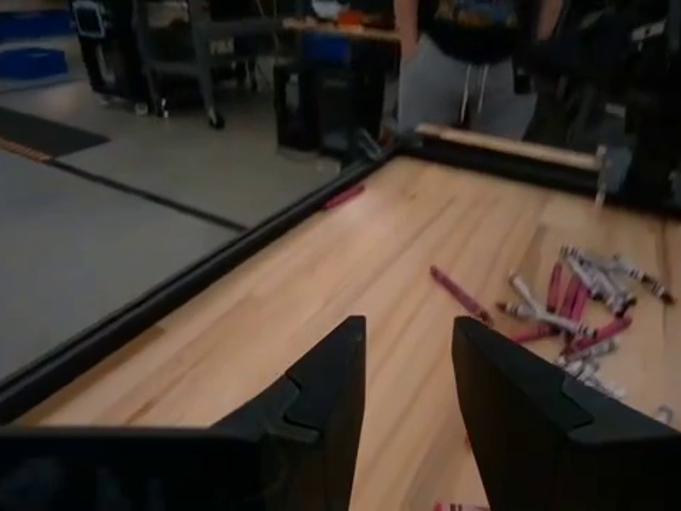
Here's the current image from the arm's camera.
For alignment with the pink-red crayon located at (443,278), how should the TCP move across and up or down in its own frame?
Shift 5.9 cm right and 11.9 cm down.

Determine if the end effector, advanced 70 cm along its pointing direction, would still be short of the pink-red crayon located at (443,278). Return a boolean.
False

